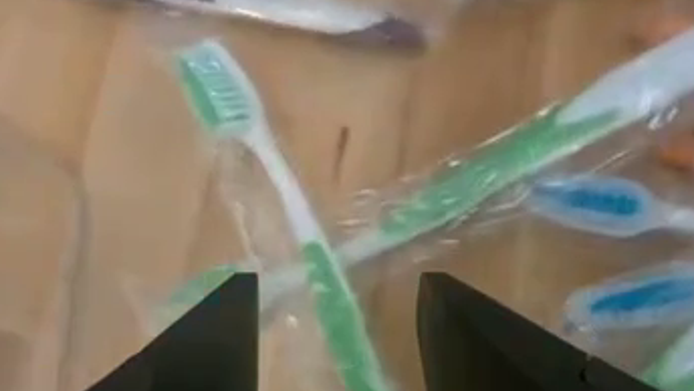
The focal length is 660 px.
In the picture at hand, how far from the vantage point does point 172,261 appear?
187 millimetres

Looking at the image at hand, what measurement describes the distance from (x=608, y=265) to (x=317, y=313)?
7.4 centimetres

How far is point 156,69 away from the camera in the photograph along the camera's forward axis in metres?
0.201

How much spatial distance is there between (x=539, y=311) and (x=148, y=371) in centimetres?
12.0

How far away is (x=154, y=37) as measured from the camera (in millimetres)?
204

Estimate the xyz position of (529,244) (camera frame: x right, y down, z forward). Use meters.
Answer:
(0.046, 0.012, 0.170)

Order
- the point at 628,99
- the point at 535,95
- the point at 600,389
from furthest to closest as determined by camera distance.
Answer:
the point at 535,95 > the point at 628,99 > the point at 600,389

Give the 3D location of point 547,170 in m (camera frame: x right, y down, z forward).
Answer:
(0.048, -0.006, 0.163)

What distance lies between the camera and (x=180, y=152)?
0.194m

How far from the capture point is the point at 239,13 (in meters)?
0.200

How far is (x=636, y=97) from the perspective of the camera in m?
0.152

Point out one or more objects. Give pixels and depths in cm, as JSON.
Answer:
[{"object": "green toothbrush", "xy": [337, 315], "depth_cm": 17.5}]

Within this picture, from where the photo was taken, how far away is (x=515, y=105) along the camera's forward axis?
0.178 metres

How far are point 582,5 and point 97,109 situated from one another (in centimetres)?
14.6

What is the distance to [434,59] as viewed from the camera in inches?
7.29

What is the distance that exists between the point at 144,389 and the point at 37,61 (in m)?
0.181

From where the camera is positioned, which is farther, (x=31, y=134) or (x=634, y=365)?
(x=31, y=134)
